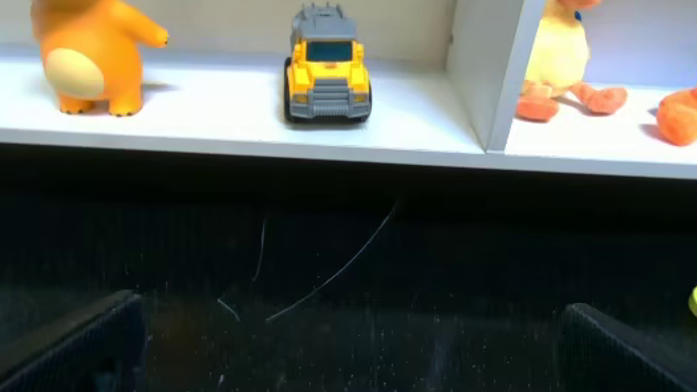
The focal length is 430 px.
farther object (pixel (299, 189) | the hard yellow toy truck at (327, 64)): pixel (299, 189)
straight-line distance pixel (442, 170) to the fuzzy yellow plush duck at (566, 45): 15.6cm
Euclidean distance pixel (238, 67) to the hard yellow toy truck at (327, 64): 15.7cm
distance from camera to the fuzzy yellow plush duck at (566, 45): 33.6cm
